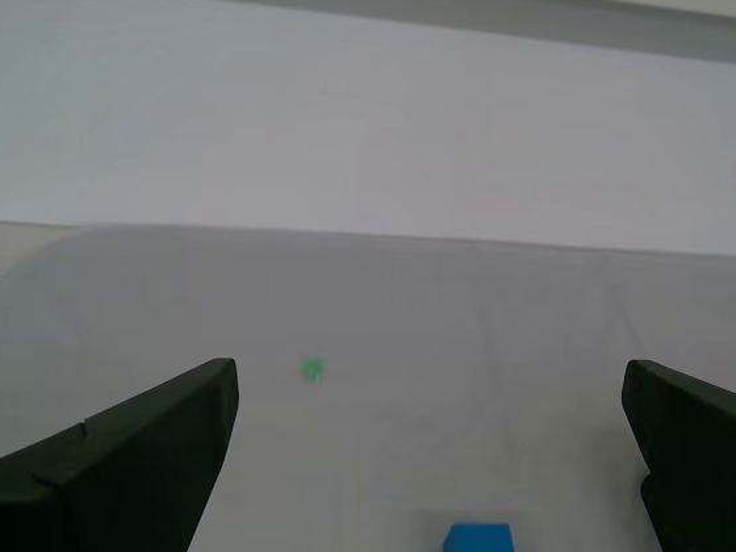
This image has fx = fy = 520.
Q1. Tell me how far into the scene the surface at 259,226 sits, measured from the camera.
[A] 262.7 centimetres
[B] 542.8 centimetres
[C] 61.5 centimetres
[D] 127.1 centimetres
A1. [C] 61.5 centimetres

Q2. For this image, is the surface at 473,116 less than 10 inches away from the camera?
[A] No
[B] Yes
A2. [A] No

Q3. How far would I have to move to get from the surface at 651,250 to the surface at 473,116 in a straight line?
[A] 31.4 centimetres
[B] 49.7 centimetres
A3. [A] 31.4 centimetres

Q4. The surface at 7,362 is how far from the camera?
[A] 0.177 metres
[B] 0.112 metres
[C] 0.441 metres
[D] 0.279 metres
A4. [C] 0.441 metres

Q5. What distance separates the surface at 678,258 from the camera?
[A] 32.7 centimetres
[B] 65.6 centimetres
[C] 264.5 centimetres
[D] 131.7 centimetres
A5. [B] 65.6 centimetres

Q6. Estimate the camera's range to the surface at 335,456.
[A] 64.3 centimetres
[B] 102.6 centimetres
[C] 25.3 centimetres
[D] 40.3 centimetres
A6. [D] 40.3 centimetres

